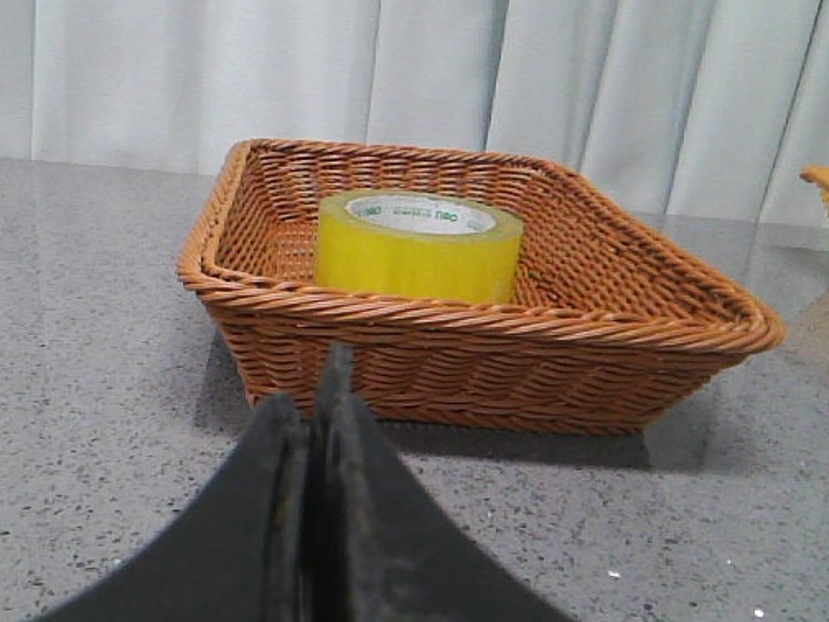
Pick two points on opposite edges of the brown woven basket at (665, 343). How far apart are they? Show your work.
Physical size: about 23.9 cm
Edges: (180, 258), (778, 320)
Apparent size = sqrt((778 - 180)^2 + (320 - 258)^2) = 601 px
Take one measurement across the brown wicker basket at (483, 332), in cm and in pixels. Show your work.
Physical size: about 24.0 cm
Edges: (178, 259), (778, 320)
Apparent size = sqrt((778 - 178)^2 + (320 - 259)^2) = 603 px
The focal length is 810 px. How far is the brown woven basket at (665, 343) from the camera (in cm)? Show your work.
Depth = focal length * physical size / apparent size = 810 * 23.9 / 601 = 32.2 cm
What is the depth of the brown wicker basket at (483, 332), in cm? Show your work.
Depth = focal length * physical size / apparent size = 810 * 24.0 / 603 = 32.2 cm
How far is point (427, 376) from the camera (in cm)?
32.3
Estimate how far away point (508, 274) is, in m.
0.42
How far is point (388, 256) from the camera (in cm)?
39.7
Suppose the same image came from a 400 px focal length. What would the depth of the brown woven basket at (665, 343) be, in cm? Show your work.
Depth = focal length * physical size / apparent size = 400 * 23.9 / 601 = 15.9 cm
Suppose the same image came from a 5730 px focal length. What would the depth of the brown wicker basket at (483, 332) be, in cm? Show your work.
Depth = focal length * physical size / apparent size = 5730 * 24.0 / 603 = 228.1 cm
